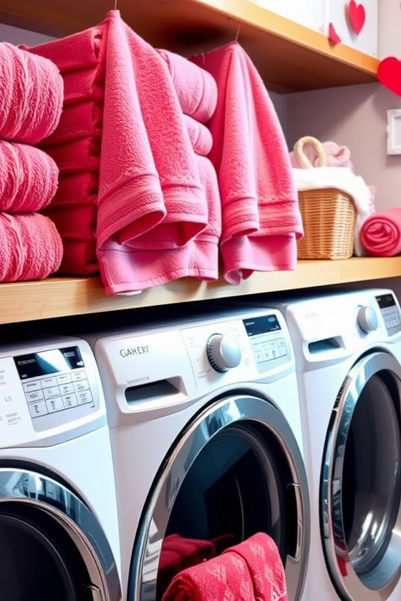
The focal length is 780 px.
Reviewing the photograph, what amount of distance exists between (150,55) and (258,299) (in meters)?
0.75

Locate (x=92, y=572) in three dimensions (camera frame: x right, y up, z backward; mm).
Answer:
(-154, -384, -1106)

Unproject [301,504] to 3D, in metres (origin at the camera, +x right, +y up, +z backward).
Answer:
(0.20, -0.41, -1.58)

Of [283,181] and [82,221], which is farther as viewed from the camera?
[283,181]

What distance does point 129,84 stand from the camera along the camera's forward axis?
46.6 inches

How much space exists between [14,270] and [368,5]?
1.75m

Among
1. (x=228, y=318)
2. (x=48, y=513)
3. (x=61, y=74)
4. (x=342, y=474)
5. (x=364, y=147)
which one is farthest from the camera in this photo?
(x=364, y=147)

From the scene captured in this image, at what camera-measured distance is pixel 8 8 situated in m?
1.55

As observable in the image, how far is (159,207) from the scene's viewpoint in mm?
1133

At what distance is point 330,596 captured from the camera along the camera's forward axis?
68.7 inches

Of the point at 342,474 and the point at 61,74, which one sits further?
the point at 342,474

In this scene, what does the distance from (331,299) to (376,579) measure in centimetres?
71

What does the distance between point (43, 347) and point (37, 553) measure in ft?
0.94

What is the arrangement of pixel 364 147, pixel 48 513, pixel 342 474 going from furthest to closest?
pixel 364 147 → pixel 342 474 → pixel 48 513

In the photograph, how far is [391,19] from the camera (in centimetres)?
242

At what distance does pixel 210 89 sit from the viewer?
1.45 metres

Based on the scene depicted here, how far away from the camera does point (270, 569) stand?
4.66 feet

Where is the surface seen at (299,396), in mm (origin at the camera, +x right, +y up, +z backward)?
(205, -199, -1626)

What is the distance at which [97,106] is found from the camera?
1196 mm

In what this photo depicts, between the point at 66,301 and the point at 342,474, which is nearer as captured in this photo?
the point at 66,301

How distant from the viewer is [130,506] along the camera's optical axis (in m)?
1.18

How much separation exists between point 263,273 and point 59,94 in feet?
2.15

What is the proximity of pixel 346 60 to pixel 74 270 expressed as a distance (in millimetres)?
1267
